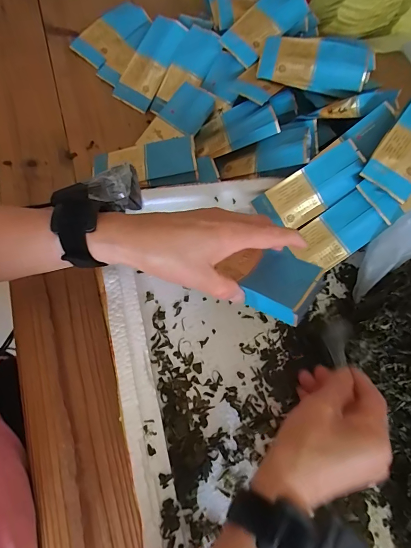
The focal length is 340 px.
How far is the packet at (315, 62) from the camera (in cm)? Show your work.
Endpoints: (259, 59), (373, 70)
True size ≈ 14.2 cm
Size in the image = √((373 - 259)² + (70 - 59)²) = 115 px
Depth = focal length × true size / size in the image = 340 × 14.2 / 115 = 42.0 cm
